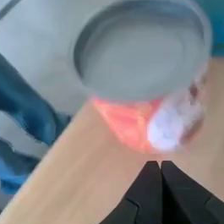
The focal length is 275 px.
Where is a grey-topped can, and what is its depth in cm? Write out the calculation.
Position in the image: (144, 63)
Opposite edges: (75, 73), (204, 73)
Size in pixels = 204 − 75 = 129 px
Real size ≈ 5.5 cm
Distance from the camera = focal length × real size ÷ size in pixels = 275 × 5.5 ÷ 129 = 11.7 cm
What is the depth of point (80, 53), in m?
0.126
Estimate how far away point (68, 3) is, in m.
1.616
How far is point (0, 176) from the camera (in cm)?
93.0
